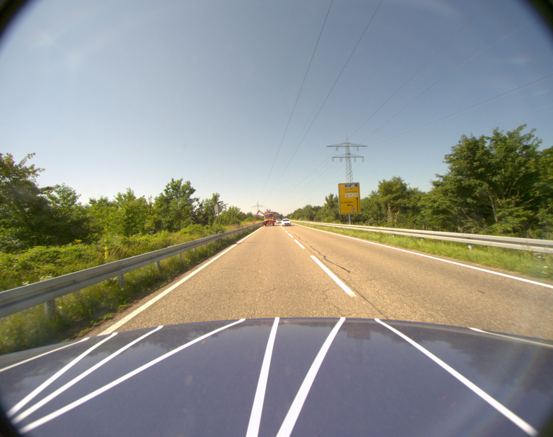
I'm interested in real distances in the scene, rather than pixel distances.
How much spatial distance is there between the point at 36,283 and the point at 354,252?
425 inches

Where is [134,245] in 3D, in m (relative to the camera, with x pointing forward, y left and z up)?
(10.12, 7.48, -1.31)

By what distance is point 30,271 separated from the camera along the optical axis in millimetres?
5770

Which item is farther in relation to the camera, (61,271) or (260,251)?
(260,251)

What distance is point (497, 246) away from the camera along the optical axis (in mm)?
5504

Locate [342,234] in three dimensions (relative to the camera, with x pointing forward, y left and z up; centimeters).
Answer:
(1618, -543, -117)

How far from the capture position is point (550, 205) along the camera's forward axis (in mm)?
11955

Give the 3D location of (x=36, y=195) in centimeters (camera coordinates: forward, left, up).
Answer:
(905, 1123, 119)

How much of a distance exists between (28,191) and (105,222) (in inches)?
195

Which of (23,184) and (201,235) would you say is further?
(201,235)

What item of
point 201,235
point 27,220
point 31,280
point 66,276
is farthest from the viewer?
point 201,235

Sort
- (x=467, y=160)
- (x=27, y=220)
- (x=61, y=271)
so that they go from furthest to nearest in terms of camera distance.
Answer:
1. (x=467, y=160)
2. (x=27, y=220)
3. (x=61, y=271)

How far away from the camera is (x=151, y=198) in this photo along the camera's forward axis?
20.0m

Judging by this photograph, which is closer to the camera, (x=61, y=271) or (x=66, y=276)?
(x=66, y=276)

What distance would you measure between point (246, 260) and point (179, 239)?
7.89 m

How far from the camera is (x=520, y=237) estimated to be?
34.2 feet

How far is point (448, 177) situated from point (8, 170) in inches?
910

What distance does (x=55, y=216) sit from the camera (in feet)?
31.8

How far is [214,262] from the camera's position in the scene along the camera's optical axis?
7.73 meters

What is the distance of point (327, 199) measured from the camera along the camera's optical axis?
48.7 metres

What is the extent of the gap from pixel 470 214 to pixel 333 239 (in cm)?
1050

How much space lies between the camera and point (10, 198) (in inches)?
333

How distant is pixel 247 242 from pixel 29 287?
969 centimetres
